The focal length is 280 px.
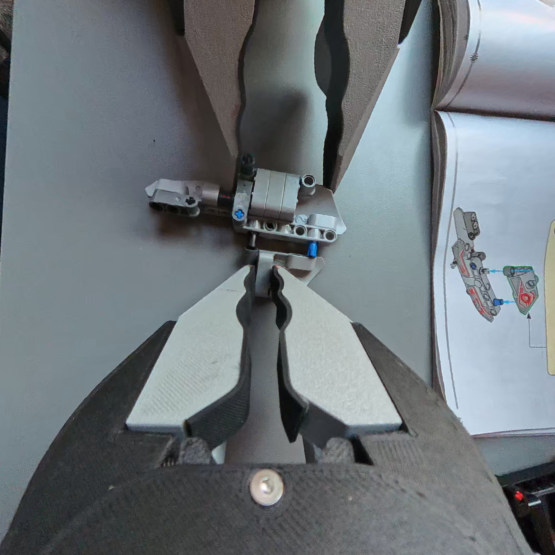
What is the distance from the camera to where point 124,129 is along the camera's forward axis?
154 millimetres

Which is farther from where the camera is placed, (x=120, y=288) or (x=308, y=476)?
(x=120, y=288)

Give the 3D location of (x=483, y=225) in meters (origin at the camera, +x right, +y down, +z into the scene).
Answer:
(0.122, -0.030, 0.175)

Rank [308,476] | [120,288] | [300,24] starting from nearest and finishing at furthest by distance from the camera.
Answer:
1. [308,476]
2. [120,288]
3. [300,24]

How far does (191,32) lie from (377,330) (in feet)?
0.52

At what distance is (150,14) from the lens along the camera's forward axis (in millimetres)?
164

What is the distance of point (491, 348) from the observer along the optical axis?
0.557 feet

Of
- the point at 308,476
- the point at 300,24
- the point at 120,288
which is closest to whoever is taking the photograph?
the point at 308,476

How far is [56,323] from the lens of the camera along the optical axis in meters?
0.14

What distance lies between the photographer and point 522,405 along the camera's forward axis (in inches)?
6.62

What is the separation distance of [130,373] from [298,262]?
101 mm

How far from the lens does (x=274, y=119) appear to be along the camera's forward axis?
16.8 cm

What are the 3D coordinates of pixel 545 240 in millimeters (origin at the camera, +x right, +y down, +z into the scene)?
(165, -22, 182)

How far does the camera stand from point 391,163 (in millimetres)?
177

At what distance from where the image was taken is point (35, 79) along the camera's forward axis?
0.491ft

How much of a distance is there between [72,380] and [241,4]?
0.18 m

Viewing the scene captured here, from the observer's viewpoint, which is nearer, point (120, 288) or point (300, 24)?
point (120, 288)

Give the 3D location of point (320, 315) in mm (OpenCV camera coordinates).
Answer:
(15, 14, 99)

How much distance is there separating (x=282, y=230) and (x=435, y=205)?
0.316ft

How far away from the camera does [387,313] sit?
0.17 m

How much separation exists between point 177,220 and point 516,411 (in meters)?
0.23

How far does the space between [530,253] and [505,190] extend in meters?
0.04
